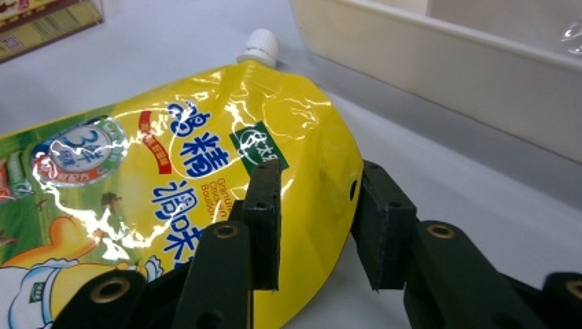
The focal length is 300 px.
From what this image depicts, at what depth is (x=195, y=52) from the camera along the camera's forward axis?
20.6 centimetres

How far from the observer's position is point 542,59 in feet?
0.30

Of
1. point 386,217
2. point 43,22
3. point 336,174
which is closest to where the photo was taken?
point 386,217

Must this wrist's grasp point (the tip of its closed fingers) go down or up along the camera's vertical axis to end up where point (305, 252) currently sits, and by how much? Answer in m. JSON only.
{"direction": "down", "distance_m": 0.019}

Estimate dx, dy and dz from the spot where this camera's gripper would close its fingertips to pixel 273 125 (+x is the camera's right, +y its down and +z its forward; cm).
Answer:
(-1.7, -2.8, 3.4)

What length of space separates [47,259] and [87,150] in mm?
53

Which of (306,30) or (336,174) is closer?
(336,174)

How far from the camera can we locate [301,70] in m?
0.18

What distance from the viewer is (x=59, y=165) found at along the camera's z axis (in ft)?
0.46

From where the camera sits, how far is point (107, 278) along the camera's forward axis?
5.8 cm

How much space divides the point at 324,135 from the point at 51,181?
0.413 ft

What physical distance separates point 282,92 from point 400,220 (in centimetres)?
10.0

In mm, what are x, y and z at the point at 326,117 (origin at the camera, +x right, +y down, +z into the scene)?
(17, -22, 139)

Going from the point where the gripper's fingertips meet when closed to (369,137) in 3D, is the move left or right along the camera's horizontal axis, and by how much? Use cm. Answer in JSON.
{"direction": "right", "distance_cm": 3.0}

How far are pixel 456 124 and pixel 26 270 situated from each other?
19.3 cm

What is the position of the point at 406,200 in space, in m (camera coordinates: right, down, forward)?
(0.030, 0.009, 0.076)

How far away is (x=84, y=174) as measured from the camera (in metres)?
0.14

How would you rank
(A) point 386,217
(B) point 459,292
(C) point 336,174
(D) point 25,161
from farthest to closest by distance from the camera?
(D) point 25,161
(C) point 336,174
(A) point 386,217
(B) point 459,292

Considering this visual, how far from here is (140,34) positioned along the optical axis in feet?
0.75

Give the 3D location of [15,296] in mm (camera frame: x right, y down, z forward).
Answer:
(-102, 49, 110)

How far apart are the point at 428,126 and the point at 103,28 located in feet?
0.86

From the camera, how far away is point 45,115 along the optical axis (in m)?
0.20

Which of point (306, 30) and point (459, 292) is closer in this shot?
point (459, 292)

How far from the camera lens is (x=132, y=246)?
0.12 m

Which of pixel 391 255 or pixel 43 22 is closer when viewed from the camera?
pixel 391 255

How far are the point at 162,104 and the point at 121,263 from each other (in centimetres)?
8.3

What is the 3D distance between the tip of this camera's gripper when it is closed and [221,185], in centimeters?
4.6
